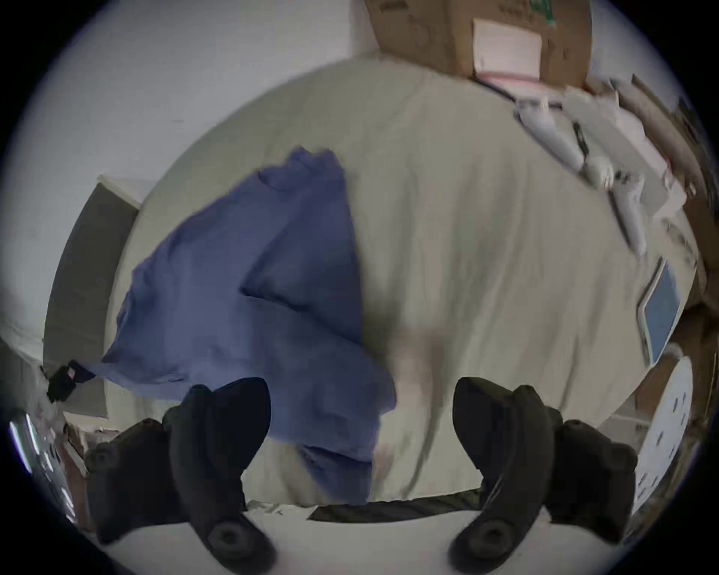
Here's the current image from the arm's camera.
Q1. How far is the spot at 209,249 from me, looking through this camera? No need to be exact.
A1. 11 in

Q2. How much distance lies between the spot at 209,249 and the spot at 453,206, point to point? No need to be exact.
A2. 14 in

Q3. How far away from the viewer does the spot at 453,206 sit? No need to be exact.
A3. 7 in

